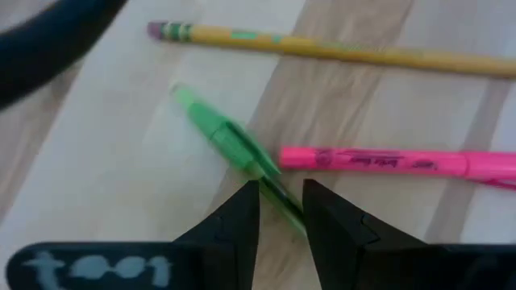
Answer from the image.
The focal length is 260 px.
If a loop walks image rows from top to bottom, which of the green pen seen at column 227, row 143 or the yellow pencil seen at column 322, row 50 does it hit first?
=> the yellow pencil
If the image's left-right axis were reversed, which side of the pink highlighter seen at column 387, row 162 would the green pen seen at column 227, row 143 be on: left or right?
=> right
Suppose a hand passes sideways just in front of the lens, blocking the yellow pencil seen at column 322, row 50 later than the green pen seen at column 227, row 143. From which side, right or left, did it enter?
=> left
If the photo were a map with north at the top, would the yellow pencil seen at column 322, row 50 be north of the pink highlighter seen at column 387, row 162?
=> yes
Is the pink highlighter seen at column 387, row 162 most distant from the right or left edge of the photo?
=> left
